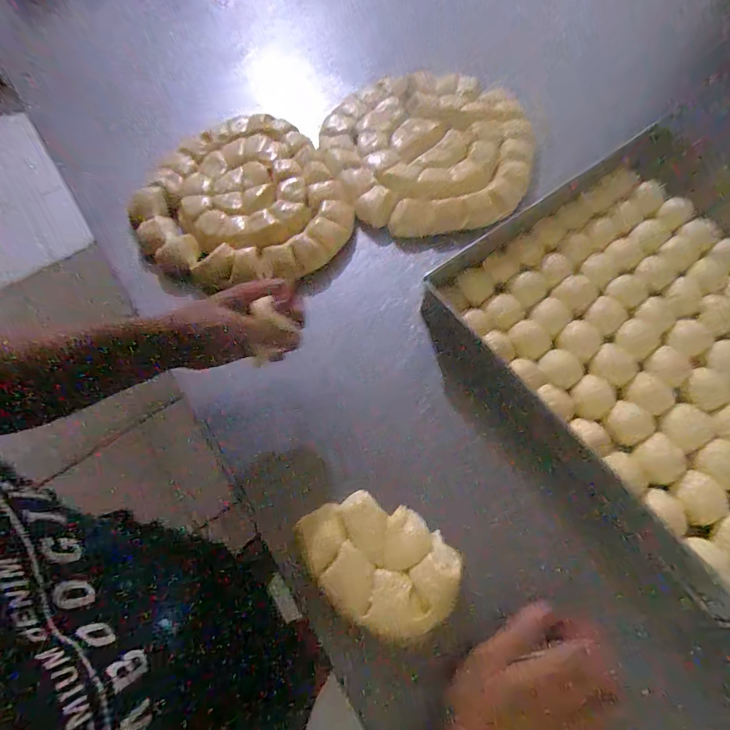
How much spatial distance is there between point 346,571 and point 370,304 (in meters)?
0.287

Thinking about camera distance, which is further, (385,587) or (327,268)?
(327,268)

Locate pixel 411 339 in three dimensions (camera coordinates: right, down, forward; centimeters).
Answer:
(5.3, -2.9, 47.0)

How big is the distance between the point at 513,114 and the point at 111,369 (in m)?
0.618

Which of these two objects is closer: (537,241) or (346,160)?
(537,241)

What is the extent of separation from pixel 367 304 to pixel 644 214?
36.9cm

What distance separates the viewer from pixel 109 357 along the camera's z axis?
0.367 metres

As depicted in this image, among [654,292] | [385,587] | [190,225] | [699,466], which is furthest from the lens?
[190,225]

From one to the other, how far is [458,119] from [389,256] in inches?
9.89

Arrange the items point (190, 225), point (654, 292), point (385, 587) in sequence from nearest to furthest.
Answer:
point (385, 587) < point (654, 292) < point (190, 225)

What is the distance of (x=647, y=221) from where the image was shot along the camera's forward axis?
0.516m

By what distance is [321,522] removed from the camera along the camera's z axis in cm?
36.8

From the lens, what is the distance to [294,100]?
848 millimetres

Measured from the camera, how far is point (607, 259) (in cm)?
49.3

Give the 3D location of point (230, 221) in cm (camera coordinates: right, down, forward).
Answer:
(-17.0, -18.1, 52.0)

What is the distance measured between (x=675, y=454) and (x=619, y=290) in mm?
191

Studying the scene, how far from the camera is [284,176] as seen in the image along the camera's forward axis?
564mm

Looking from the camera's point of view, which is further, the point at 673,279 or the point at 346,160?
the point at 346,160

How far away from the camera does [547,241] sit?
0.488 metres

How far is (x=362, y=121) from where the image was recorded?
59.8 cm

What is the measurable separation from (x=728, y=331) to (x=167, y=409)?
1.947ft

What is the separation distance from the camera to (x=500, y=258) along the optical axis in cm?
47.5

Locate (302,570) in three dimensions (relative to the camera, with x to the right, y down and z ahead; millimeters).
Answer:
(-55, 179, 358)
